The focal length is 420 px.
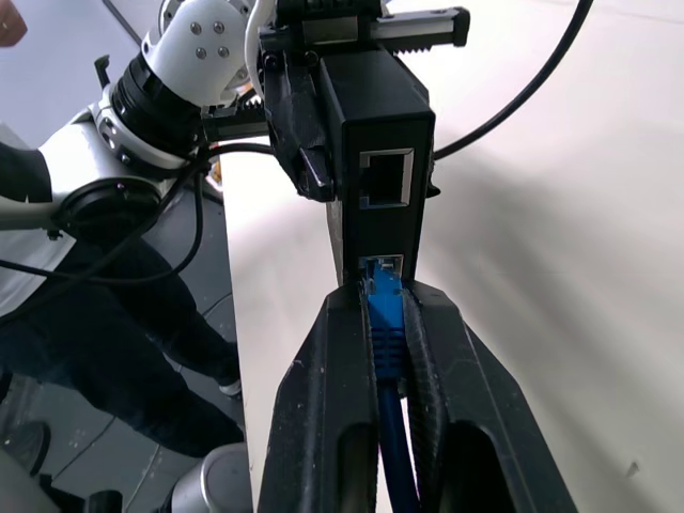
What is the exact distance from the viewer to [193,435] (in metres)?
0.843

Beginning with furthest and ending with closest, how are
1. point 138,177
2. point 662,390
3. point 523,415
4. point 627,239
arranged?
point 138,177, point 627,239, point 662,390, point 523,415

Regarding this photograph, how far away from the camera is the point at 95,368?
2.255 ft

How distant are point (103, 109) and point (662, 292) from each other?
0.308 meters

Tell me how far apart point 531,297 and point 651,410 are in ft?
0.227

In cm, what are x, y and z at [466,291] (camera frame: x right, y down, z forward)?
(7.2, 2.0, 23.5)

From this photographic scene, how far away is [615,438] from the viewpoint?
0.162m

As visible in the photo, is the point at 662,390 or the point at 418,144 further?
the point at 662,390

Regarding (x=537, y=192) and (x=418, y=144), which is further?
(x=537, y=192)

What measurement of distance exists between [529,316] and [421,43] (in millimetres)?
142

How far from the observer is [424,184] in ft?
0.298

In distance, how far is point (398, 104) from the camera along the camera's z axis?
0.087 meters

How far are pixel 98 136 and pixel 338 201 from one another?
0.230 meters

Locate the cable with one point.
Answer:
(383, 322)

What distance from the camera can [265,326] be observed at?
0.307 m

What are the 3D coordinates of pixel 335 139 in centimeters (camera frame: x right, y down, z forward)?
(0.0, -2.5, 9.2)

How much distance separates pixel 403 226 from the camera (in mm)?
95

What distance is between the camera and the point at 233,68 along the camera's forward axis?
0.216 m
